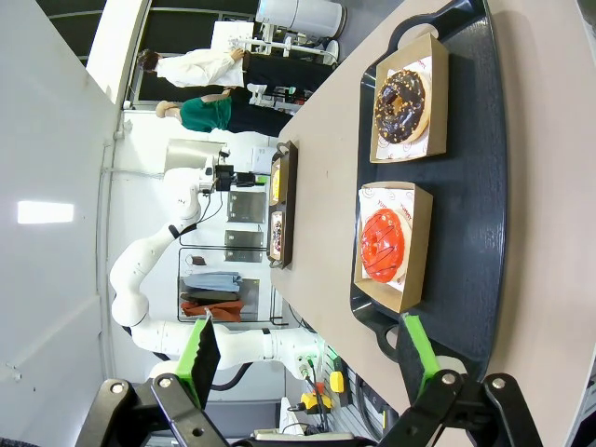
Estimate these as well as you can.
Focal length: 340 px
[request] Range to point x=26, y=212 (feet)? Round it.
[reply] 7 feet.
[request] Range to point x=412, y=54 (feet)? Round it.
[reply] 1 foot.
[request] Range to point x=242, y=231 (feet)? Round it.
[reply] 15 feet.
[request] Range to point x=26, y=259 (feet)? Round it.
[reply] 7 feet.
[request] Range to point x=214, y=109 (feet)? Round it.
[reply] 9 feet.
